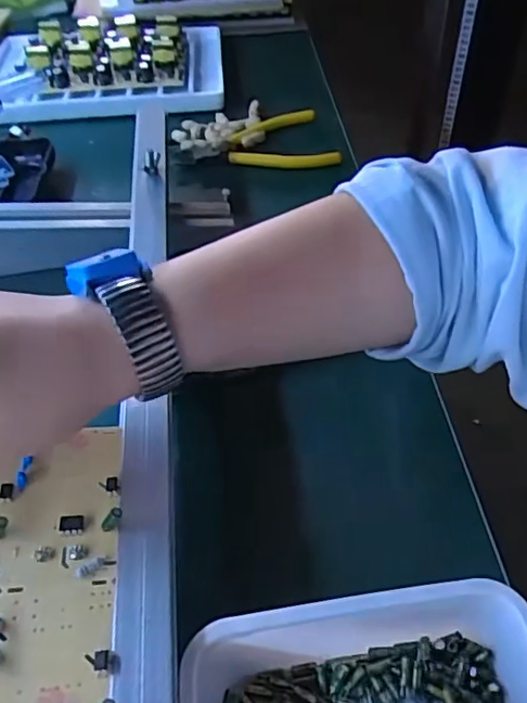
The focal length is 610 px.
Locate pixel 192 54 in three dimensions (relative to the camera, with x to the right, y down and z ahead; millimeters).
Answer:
(-81, -343, 712)

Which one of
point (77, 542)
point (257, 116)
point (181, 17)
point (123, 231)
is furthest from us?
point (181, 17)

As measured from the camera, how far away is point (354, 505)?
36.9 cm

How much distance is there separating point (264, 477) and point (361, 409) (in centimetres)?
7.5

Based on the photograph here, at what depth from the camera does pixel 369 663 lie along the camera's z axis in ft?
0.876

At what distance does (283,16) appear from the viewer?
0.788 meters

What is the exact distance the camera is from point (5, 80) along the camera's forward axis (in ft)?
2.154

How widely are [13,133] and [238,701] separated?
55.2 centimetres

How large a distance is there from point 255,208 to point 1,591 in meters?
0.394

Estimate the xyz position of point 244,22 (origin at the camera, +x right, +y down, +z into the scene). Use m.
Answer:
(-0.023, -0.424, 0.791)

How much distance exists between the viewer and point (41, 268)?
47.8 centimetres

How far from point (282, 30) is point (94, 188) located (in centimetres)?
39.4

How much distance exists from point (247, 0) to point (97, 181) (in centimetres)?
39.0

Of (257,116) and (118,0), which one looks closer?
(257,116)

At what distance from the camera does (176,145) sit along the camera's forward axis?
1.951 feet

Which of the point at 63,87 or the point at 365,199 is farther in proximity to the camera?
the point at 63,87

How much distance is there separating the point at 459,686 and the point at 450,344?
15.9cm

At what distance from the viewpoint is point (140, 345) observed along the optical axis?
0.777 ft

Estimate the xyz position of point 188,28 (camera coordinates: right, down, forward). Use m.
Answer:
(-0.093, -0.405, 0.775)

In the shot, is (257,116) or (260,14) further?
(260,14)

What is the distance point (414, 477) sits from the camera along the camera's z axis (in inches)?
14.14

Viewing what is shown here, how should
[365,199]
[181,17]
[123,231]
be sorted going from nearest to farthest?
[365,199], [123,231], [181,17]

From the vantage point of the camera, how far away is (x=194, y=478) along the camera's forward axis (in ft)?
1.238
